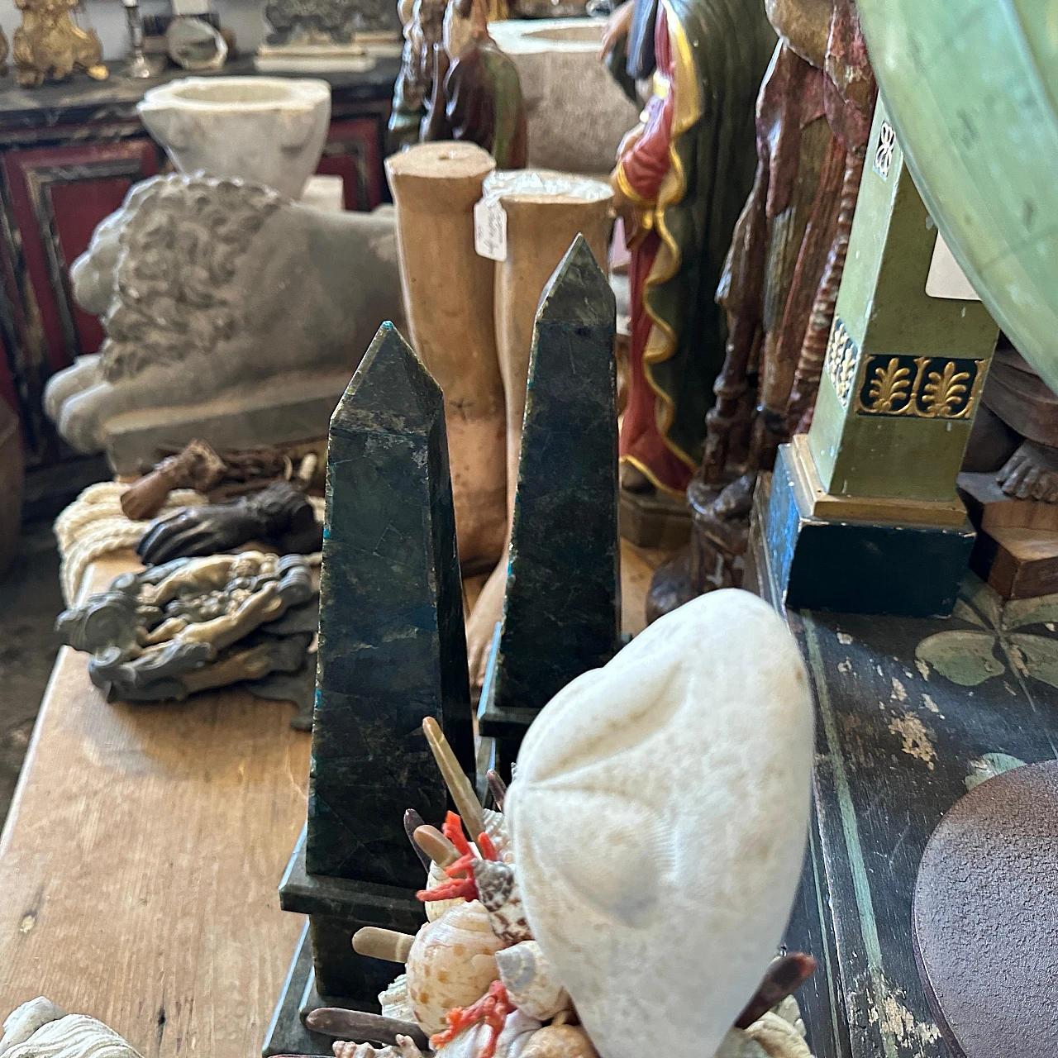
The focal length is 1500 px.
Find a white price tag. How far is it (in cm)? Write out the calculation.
Position in the image: (490, 230)
Endpoints: (487, 198), (494, 260)
Span in pixels = √((494 - 487)² + (260 - 198)²) = 62 px
Actual span ≈ 6.3 cm
Depth = focal length × actual span / span in pixels = 1500 × 6.3 / 62 = 152.4 cm
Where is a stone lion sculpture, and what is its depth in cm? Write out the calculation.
Position in the image: (222, 316)
Endpoints: (45, 399), (393, 237)
Span in pixels = √((393 - 45)² + (399 - 237)²) = 384 px
Actual span ≈ 51.1 cm
Depth = focal length × actual span / span in pixels = 1500 × 51.1 / 384 = 199.6 cm
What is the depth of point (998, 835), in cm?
105.7
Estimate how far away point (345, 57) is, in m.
2.68
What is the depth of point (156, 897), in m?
1.41
